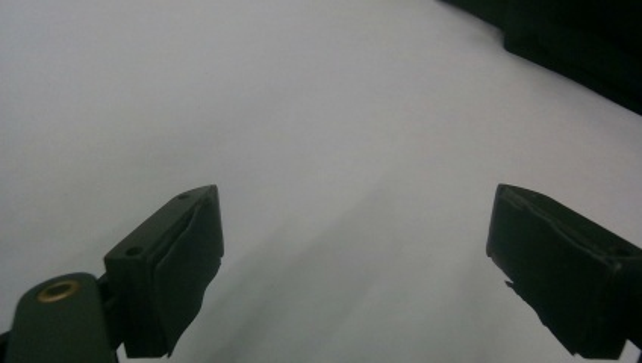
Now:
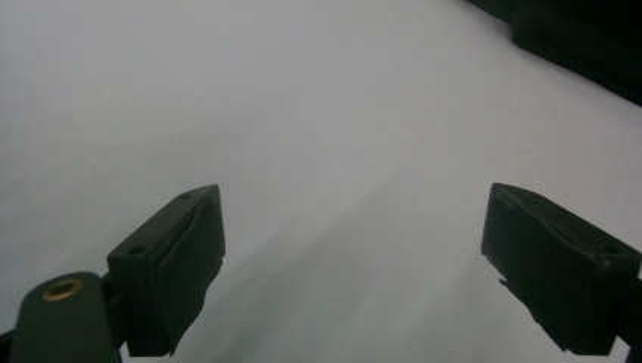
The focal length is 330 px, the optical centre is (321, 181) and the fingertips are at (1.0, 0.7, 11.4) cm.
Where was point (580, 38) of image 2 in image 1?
[574, 43]
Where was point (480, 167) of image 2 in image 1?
[478, 168]
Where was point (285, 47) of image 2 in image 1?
[276, 50]
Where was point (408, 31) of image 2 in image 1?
[401, 34]
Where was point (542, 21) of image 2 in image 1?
[535, 29]
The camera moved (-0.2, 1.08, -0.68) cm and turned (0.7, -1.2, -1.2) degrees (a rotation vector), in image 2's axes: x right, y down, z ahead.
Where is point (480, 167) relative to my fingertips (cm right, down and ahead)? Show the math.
Match in image 1: (478, 168)
Lens distortion: small
With the camera's turn undone = (478, 168) rotated by (-0.7, 1.2, 1.2) degrees = (487, 175)
Shift in y = 175 - 167 = 8 px, too small to triangulate
Depth by eye ~ 17.1 cm
Right of the camera = (x - centre x) * depth / focal length = (480 - 321) * 17.1 / 330 = 8.2 cm
Down from the camera = (y - centre y) * depth / focal length = (167 - 181) * 17.1 / 330 = -0.7 cm
Offset = (right, down, depth) - fingertips = (8.2, -0.7, 17.1) - (1.0, 0.7, 11.4) = (7.2, -1.4, 5.7) cm
Between the fingers? no
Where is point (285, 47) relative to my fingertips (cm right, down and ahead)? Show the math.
Match in image 1: (276, 50)
Lens distortion: small
With the camera's turn undone = (276, 50) rotated by (-0.7, 1.2, 1.2) degrees = (286, 54)
Shift in y = 54 - 47 = 7 px, too small to triangulate
Depth by eye ~ 20.1 cm
Right of the camera = (x - centre x) * depth / focal length = (285 - 321) * 20.1 / 330 = -2.2 cm
Down from the camera = (y - centre y) * depth / focal length = (47 - 181) * 20.1 / 330 = -8.2 cm
Offset = (right, down, depth) - fingertips = (-2.2, -8.2, 20.1) - (1.0, 0.7, 11.4) = (-3.2, -8.9, 8.7) cm
Between the fingers? no
